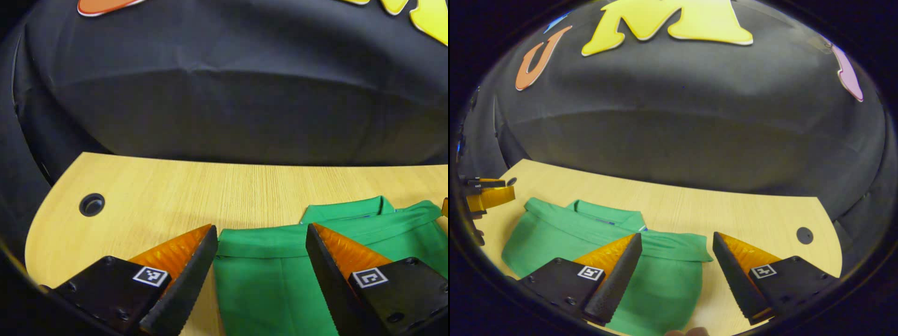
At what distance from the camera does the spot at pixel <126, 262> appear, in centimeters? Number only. 8.4
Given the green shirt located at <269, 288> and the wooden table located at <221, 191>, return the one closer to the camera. green shirt
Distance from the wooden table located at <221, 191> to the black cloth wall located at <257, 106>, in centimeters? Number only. 15.6
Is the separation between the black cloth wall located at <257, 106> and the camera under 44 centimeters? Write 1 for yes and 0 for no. 1
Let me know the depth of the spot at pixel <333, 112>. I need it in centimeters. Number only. 25.7
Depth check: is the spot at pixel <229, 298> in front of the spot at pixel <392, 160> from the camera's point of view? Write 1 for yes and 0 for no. 1
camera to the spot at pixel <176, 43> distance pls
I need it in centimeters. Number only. 21.6
